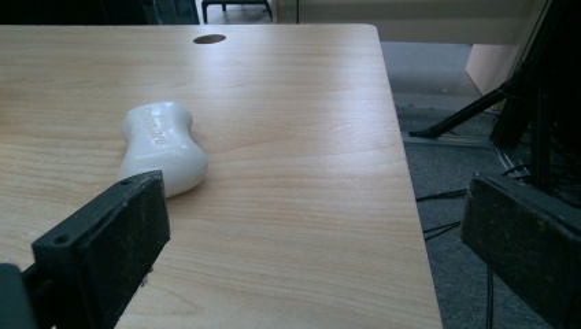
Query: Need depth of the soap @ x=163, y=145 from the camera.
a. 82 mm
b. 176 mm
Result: b.
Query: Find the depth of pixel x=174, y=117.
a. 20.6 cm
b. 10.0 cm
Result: a.
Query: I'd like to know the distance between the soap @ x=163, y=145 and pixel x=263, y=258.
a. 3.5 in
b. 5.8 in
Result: a.
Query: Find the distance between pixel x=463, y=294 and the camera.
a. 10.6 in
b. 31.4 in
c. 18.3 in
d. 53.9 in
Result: b.
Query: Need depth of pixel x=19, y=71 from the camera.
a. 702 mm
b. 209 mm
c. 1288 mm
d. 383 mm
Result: d.
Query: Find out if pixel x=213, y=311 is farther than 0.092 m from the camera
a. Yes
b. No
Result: a.
